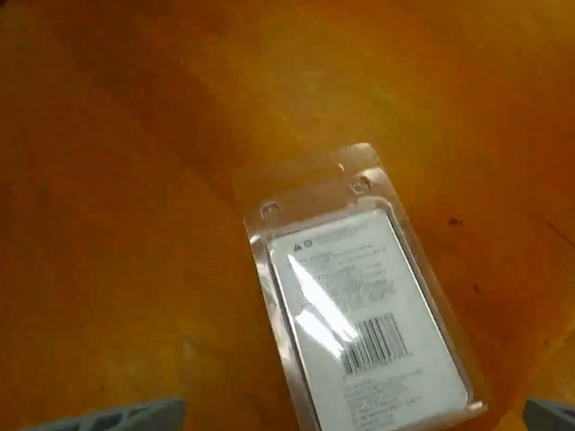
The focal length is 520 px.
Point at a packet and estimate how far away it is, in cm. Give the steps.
Location: (362, 318)
Opposite edges: (271, 328), (431, 271)
Size in the image = √((431 - 271)² + (328 - 271)²) = 170 px
True size ≈ 7.4 cm
Depth = focal length × true size / size in the image = 520 × 7.4 / 170 = 22.6 cm
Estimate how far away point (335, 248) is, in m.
0.231
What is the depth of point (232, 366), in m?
0.217
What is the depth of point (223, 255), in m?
0.244
